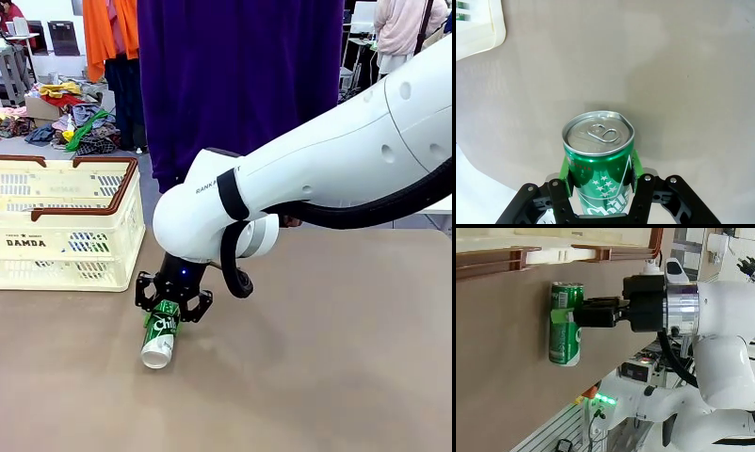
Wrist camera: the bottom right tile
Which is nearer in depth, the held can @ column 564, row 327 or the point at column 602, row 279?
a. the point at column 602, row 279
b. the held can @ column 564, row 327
b

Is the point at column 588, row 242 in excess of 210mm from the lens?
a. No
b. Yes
b

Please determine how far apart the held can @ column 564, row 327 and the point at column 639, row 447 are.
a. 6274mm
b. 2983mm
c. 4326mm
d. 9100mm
c

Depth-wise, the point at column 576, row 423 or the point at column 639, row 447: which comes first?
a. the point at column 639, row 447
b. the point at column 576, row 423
b

